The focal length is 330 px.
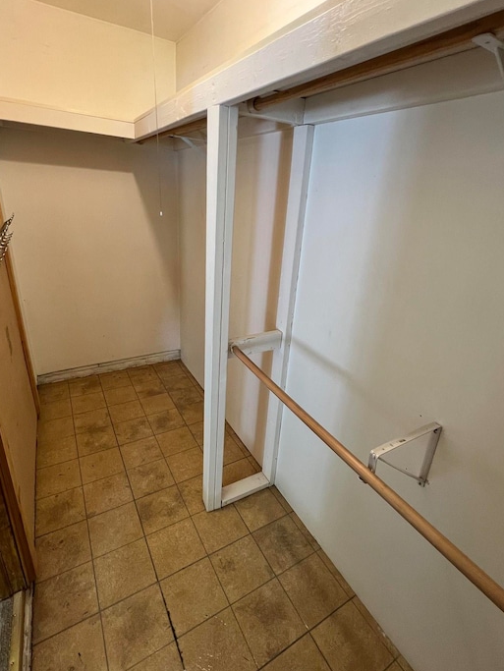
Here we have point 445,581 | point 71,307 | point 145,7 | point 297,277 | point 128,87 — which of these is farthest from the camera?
point 71,307

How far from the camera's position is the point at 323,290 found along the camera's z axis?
52.5 inches

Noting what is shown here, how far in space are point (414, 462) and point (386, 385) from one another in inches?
10.0

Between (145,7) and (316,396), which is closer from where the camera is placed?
(316,396)

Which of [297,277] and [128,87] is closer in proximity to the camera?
[297,277]

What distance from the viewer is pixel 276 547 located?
1628mm

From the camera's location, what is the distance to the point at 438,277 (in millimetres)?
917

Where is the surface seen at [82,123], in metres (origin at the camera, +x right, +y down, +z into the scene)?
(-0.98, -1.24, 1.84)

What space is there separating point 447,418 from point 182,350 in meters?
2.53

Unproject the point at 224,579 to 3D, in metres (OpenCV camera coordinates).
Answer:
(-0.12, 1.06, 1.49)

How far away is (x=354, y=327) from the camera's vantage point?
1.22m

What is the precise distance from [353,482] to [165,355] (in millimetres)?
2239

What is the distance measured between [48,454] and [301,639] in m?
1.67

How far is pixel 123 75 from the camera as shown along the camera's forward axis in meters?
2.11

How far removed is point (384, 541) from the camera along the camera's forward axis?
125cm

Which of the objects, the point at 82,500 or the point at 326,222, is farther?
the point at 82,500

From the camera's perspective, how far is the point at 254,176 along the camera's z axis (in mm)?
1624

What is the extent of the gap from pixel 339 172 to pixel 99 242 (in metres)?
2.02

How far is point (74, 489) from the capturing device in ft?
6.10

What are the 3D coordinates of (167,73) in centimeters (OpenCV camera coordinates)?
(-59, -185, 220)

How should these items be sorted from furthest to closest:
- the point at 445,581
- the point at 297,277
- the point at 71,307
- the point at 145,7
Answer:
1. the point at 71,307
2. the point at 145,7
3. the point at 297,277
4. the point at 445,581

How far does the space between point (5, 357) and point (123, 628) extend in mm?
1210

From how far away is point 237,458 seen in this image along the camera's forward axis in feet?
7.07
